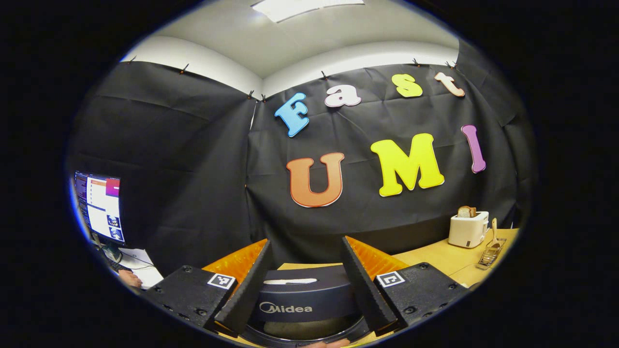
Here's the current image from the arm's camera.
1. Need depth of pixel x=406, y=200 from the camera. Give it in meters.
0.580 m
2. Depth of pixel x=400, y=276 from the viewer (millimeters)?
60 mm
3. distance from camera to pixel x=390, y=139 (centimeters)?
64.7 cm
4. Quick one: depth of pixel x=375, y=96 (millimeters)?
709 mm
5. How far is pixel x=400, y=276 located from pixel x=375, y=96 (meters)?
0.935 m
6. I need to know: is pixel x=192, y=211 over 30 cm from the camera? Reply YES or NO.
YES
